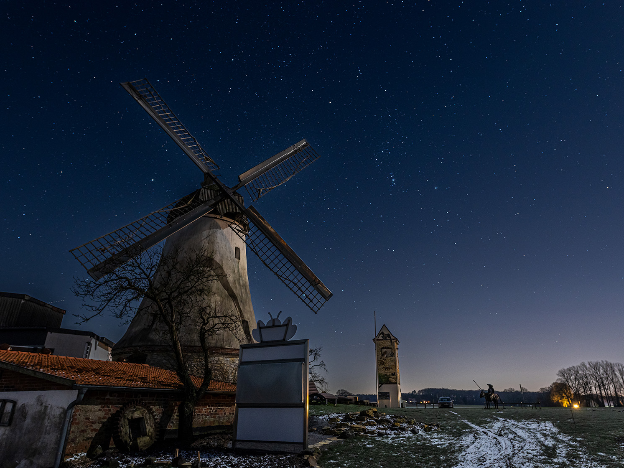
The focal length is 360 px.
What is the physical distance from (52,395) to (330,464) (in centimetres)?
811

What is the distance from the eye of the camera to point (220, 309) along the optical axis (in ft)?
60.2

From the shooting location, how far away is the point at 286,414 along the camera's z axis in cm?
1165

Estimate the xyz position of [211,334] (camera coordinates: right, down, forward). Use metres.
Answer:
(-4.27, 4.31, 15.30)

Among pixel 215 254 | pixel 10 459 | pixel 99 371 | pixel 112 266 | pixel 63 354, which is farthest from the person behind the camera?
pixel 63 354

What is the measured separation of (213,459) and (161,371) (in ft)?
23.1

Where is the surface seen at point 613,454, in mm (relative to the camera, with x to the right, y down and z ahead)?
(8973, 6552, 10327)

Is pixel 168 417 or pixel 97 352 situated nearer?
pixel 168 417

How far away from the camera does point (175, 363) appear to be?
1765cm

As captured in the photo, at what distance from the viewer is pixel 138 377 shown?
13423 millimetres

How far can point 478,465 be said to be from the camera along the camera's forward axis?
951cm

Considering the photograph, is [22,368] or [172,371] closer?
[22,368]

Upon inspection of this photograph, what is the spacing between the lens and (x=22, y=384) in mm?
10514

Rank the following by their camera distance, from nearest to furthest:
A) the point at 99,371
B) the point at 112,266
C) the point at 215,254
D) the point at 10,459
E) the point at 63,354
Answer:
1. the point at 10,459
2. the point at 99,371
3. the point at 112,266
4. the point at 215,254
5. the point at 63,354

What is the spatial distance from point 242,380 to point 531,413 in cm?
2378

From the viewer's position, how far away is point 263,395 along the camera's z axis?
12.1 meters

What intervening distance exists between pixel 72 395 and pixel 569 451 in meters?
15.0

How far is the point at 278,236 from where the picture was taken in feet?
68.5

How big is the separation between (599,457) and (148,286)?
15.2m

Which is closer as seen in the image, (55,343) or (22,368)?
(22,368)

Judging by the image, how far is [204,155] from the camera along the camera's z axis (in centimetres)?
2162

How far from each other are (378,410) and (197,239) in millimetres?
21291

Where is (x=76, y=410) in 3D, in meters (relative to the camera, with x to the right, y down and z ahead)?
(-6.73, 5.06, 10.34)
